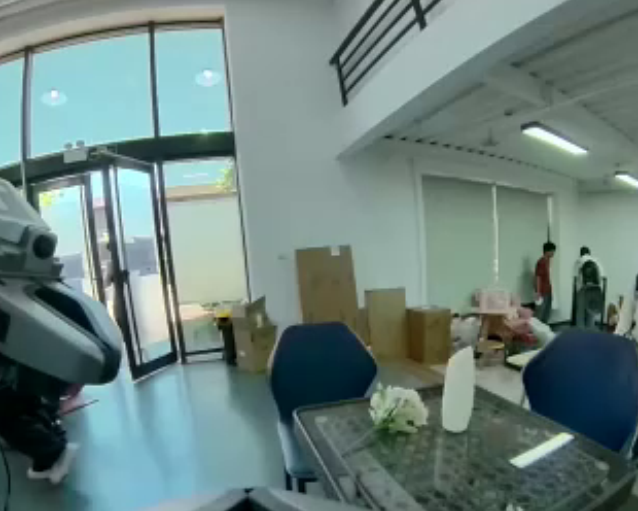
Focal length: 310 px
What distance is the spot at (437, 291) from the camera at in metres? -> It's about 4.52 meters away.
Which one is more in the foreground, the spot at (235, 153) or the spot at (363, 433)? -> The closer one is the spot at (363, 433).
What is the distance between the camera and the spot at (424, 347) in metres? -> 3.85 meters, roughly.
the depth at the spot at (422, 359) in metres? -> It's about 3.85 meters away.
